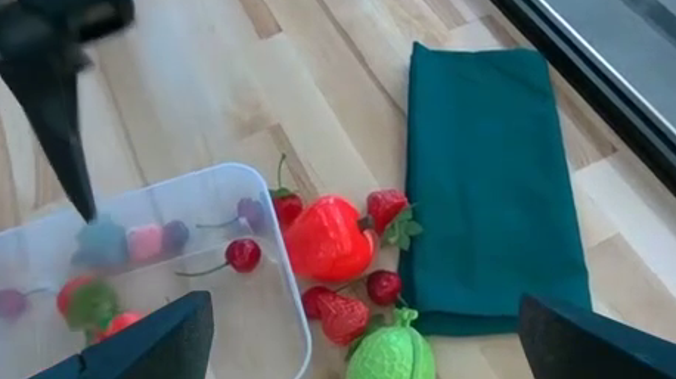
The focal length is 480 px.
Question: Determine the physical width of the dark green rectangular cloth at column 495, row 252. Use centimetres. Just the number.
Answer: 11.9

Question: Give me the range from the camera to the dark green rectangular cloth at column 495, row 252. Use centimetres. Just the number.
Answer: 32.8

